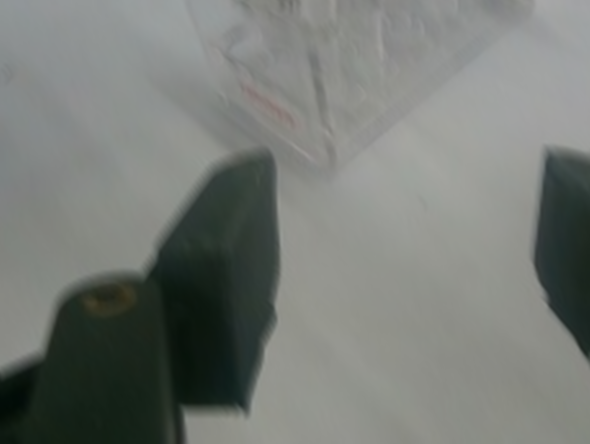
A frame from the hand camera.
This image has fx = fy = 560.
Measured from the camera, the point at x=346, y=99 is 8.7 inches away.
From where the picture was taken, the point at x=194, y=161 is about 10.2 inches away.
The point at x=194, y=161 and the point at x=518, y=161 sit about 5.6 inches from each other.
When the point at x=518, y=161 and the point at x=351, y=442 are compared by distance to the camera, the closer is the point at x=351, y=442.
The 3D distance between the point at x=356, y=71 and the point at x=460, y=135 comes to 2.3 inches.
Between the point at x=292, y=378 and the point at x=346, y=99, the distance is 4.2 inches.
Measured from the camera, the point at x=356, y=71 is 8.6 inches away.
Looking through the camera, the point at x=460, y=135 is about 9.5 inches away.
